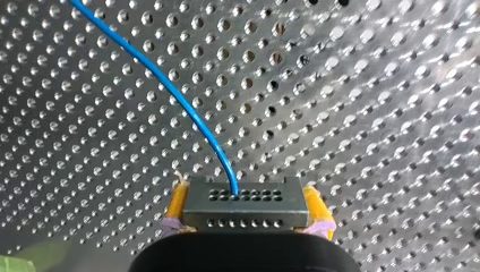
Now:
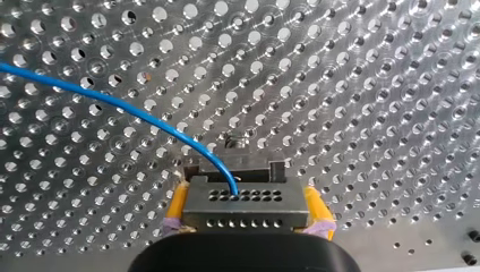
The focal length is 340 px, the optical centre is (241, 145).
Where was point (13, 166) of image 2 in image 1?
hidden
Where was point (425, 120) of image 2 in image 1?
out of view
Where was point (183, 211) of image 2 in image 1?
on the gripper
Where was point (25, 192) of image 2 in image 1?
hidden
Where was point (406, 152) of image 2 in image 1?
out of view
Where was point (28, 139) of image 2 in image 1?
hidden
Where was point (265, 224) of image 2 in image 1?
moved
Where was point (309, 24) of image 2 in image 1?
out of view
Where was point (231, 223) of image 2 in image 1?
moved
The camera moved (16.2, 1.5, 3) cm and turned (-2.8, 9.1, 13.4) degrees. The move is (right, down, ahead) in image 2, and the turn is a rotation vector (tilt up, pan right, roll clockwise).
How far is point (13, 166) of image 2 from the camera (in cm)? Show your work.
In image 1: hidden, so can't triangulate
Depth ≈ 27.1 cm
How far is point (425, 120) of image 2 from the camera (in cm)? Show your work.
In image 1: out of view, so can't triangulate
Depth ≈ 26.0 cm
